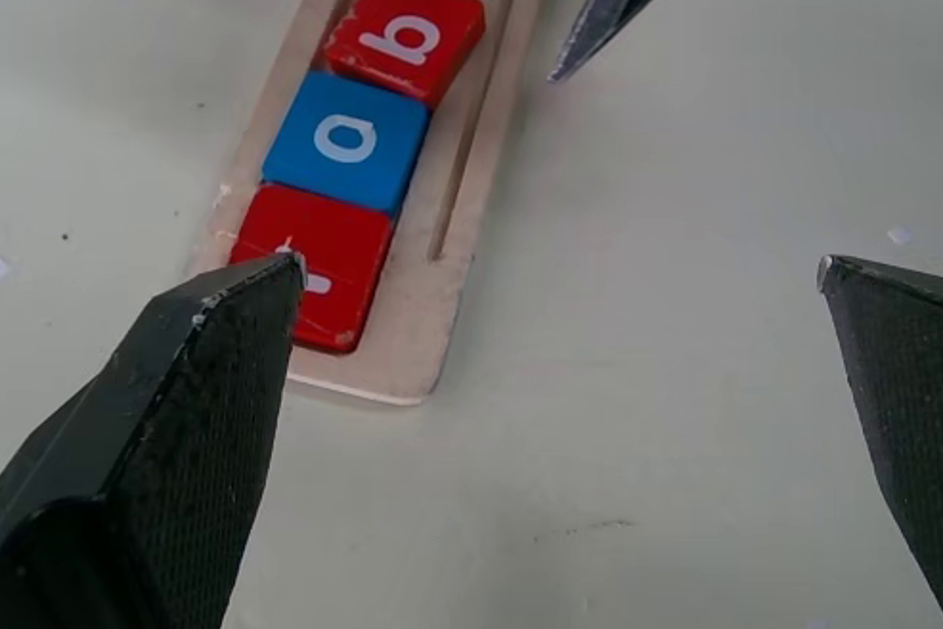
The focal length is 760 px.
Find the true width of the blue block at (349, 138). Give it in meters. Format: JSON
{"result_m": 0.032}

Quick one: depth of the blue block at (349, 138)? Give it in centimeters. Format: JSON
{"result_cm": 17.6}

